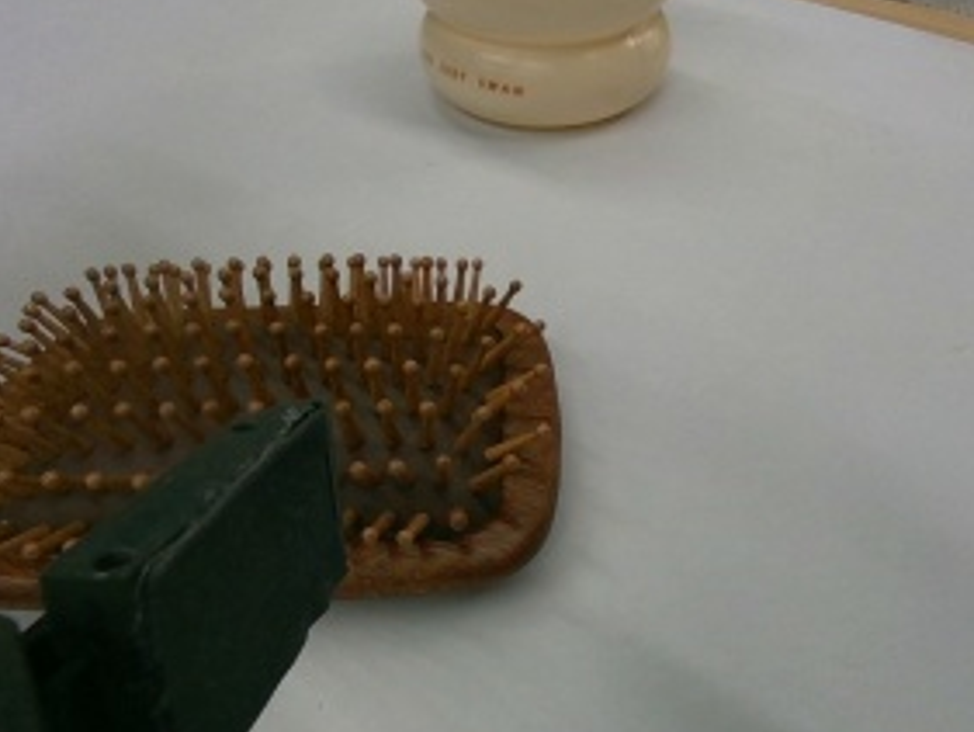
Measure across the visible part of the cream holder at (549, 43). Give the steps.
Real size ≈ 9.5 cm
Opposite edges: (424, 46), (667, 46)
Size in pixels = 667 − 424 = 243 px
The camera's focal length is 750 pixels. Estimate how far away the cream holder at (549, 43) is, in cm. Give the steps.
Distance from the camera = focal length × real size / size in pixels = 750 × 9.5 / 243 = 29.3 cm
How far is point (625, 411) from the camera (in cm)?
19.8
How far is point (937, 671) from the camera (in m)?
0.152
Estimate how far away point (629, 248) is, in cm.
24.7
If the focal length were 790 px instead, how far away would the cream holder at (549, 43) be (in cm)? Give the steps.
Distance from the camera = focal length × real size / size in pixels = 790 × 9.5 / 243 = 30.9 cm
